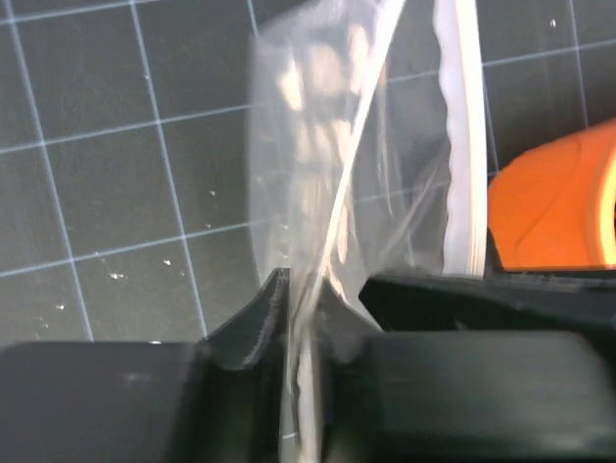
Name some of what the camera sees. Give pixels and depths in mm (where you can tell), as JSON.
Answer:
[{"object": "orange slotted basket", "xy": [561, 206], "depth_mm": 259}, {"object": "white zipper", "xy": [461, 152]}]

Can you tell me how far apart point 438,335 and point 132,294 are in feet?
1.221

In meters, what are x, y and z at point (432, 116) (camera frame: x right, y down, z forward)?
(0.121, -0.112, 0.374)

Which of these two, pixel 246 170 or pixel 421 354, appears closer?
pixel 421 354

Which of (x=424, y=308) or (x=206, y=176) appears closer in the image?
(x=424, y=308)

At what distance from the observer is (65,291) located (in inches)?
13.87

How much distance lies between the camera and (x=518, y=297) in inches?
3.58

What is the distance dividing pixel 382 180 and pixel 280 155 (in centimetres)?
10.1

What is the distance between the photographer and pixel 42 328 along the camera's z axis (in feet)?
1.155

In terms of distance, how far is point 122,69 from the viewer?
0.346 m

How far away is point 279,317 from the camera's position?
4.10 inches

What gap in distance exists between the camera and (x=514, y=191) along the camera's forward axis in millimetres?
325

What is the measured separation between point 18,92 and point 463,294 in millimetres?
406

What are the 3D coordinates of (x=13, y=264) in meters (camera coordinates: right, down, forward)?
(-0.269, 0.030, 0.346)

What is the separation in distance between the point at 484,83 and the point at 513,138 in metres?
0.063

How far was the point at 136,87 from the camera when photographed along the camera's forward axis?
348 millimetres

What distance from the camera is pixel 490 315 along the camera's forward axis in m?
0.095

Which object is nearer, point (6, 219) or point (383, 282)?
point (383, 282)
